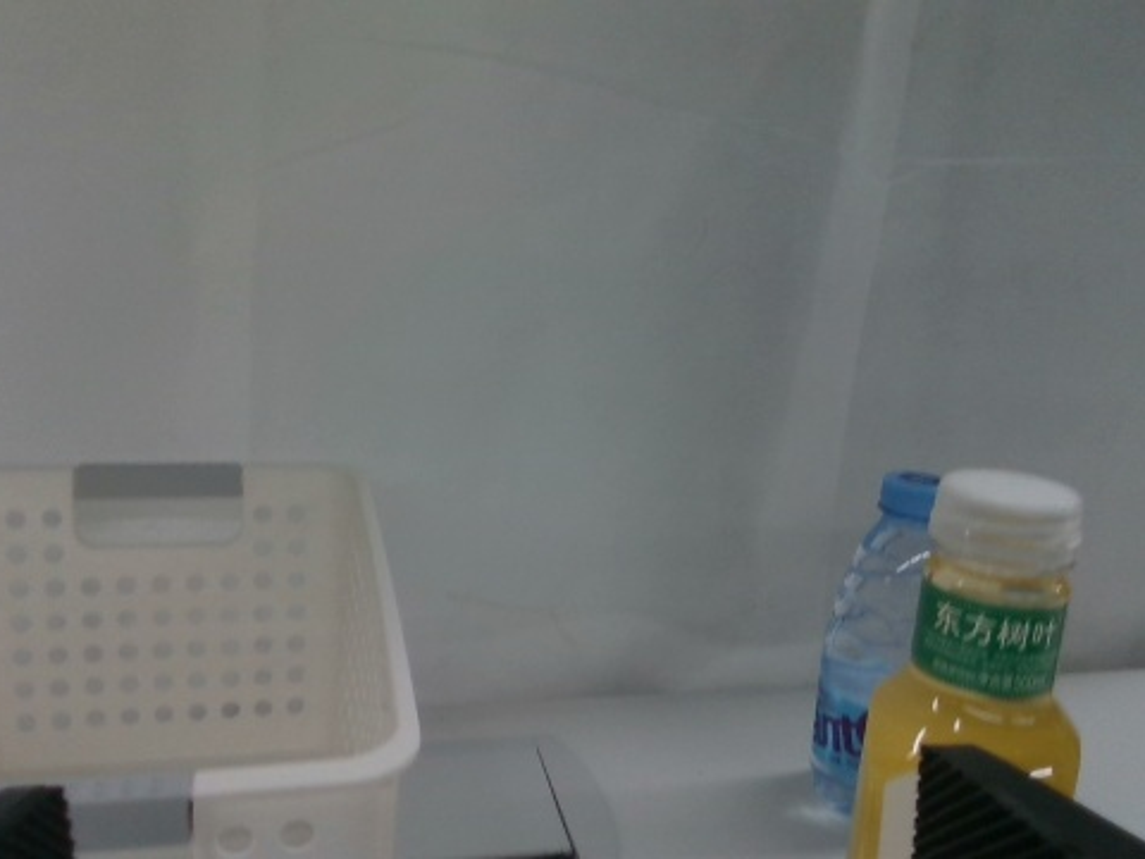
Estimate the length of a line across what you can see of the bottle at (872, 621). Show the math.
Physical size: about 14.9 cm
Edges: (827, 803), (910, 472)
Size in pixels = sqrt((910 - 827)^2 + (803 - 472)^2) = 341 px
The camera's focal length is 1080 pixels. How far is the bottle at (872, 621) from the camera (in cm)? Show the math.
Depth = focal length * physical size / size in pixels = 1080 * 14.9 / 341 = 47.2 cm
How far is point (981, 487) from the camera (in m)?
0.344
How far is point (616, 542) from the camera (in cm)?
57.2
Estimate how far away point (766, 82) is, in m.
0.509
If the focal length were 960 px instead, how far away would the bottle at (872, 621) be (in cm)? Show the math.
Depth = focal length * physical size / size in pixels = 960 * 14.9 / 341 = 41.9 cm
